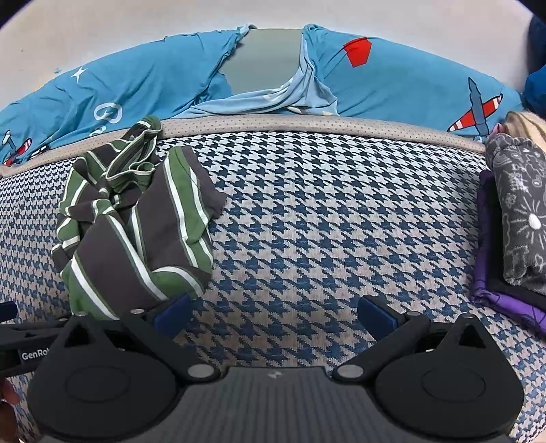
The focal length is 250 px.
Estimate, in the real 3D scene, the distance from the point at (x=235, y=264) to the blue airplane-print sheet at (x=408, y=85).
approximately 16.8 in
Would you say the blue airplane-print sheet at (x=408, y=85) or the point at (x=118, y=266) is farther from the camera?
the blue airplane-print sheet at (x=408, y=85)
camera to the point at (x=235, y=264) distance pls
approximately 9.7 in
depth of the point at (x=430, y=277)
approximately 9.0 in
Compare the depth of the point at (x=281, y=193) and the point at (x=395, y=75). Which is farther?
the point at (x=395, y=75)
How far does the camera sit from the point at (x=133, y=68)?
approximately 13.0 in
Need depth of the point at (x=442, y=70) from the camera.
approximately 13.0 in
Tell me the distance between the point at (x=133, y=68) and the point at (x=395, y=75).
approximately 18.5 in
